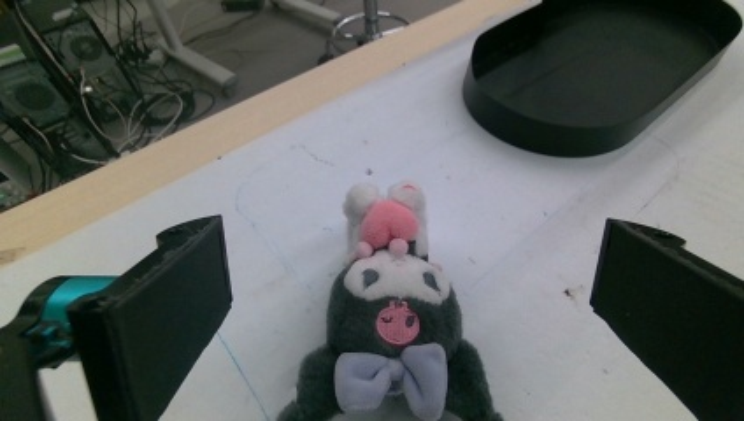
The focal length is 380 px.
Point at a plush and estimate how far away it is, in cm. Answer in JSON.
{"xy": [395, 355], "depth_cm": 16.1}
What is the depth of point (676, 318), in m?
0.071
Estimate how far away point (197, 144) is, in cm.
34.6
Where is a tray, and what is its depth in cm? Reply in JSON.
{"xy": [581, 67], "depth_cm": 36.1}
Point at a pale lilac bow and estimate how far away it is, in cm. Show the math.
Position in the image: (376, 376)
Opposite edges: (336, 382), (446, 382)
Apparent size = 446 − 336 = 110 px
True size ≈ 4.5 cm
Distance = focal length × true size / apparent size = 380 × 4.5 / 110 = 15.5 cm
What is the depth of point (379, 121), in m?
0.325
